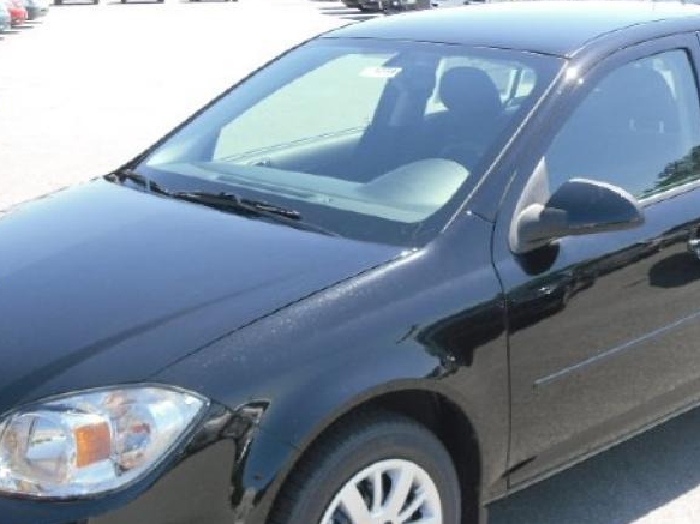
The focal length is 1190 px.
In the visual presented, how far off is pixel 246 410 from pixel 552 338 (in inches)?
42.2

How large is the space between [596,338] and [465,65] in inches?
40.0

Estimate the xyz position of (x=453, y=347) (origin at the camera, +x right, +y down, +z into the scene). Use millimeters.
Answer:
(276, 228, 3168)

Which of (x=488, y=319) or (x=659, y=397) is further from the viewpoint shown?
(x=659, y=397)

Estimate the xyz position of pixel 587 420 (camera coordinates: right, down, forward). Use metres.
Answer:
(0.73, 0.49, 3.64)

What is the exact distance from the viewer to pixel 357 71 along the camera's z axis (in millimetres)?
4298

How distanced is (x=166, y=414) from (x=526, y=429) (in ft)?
3.87

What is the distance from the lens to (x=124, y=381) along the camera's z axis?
2.75 meters

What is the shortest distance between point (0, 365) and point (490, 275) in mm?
1322

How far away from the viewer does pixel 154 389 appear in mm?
2743

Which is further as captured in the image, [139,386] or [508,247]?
[508,247]

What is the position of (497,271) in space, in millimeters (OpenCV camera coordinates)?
(412, 27, 3311)

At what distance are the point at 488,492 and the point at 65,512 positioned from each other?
130cm

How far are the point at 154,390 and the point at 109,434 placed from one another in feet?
0.47

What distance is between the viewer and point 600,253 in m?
3.57

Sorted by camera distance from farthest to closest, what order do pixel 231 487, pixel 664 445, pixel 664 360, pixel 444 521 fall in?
1. pixel 664 445
2. pixel 664 360
3. pixel 444 521
4. pixel 231 487

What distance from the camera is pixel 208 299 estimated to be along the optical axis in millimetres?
3033

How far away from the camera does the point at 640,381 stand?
379cm

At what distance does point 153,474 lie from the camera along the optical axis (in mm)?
2672

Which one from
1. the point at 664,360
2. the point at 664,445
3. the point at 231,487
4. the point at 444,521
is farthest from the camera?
the point at 664,445

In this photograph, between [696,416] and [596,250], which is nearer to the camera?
[596,250]

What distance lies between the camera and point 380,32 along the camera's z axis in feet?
14.5

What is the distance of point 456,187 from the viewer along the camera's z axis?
3457mm
